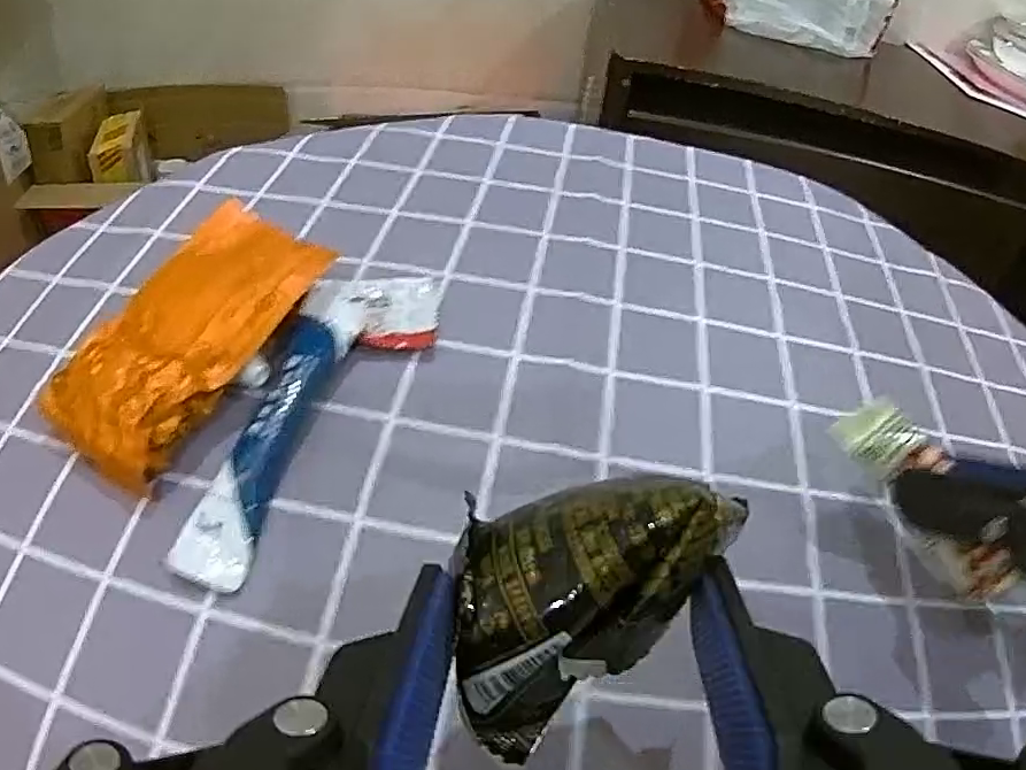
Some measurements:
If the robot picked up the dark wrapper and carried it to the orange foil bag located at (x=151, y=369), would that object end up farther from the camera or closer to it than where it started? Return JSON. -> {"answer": "farther"}
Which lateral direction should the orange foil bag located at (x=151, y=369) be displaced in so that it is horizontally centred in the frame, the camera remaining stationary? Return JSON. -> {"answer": "right"}
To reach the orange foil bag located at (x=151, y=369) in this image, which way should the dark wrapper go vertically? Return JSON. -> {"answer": "up"}
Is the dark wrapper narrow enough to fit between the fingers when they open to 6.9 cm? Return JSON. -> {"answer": true}
